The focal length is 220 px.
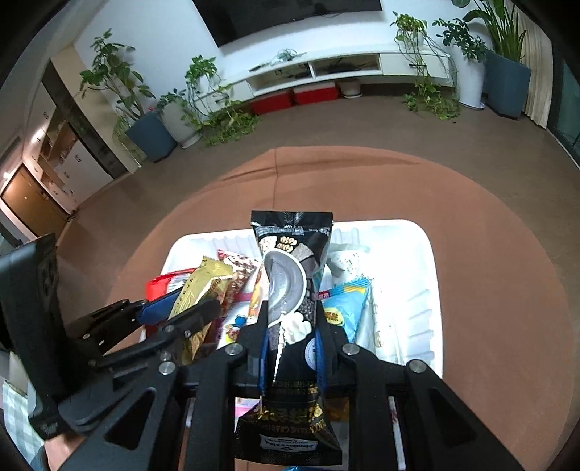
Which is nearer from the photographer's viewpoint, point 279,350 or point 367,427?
point 367,427

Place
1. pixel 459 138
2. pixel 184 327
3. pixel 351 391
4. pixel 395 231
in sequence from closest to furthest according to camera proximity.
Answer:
pixel 351 391
pixel 184 327
pixel 395 231
pixel 459 138

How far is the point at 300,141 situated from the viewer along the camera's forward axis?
1.239m

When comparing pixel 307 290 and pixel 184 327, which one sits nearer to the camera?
pixel 307 290

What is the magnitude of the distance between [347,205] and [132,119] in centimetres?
258.7

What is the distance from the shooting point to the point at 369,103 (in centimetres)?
129.0

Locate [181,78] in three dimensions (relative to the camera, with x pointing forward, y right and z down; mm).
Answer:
(1360, -978, -1543)

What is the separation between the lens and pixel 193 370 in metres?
0.066

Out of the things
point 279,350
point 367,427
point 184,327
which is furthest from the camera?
point 184,327

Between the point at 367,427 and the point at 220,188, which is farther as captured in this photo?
the point at 220,188

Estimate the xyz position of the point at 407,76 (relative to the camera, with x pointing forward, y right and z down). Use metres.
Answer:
(1.119, 0.888, -1.326)

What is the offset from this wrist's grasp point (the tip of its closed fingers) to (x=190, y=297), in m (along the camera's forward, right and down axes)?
(0.025, -0.077, -0.001)

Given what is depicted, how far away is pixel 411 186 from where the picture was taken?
0.758ft

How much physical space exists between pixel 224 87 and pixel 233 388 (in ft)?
6.336

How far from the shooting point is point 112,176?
225.3cm

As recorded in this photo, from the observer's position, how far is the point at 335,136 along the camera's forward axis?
1.167m

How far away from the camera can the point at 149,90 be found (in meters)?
1.398

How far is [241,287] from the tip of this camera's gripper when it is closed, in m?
0.097

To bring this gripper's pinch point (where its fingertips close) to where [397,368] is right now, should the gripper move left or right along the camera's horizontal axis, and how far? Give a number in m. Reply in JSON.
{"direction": "right", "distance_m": 0.039}

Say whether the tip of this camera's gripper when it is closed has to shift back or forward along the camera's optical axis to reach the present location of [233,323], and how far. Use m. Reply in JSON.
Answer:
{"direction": "forward", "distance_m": 0.067}

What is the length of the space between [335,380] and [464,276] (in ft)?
0.572

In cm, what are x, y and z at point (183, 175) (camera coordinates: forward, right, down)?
(154.4, -85.0, -59.9)

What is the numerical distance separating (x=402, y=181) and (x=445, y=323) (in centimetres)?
17.4

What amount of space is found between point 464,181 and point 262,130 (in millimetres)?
1580

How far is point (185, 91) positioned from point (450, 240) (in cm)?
221.1

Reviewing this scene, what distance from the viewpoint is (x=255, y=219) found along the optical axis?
0.128 m

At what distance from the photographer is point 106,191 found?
2385 millimetres
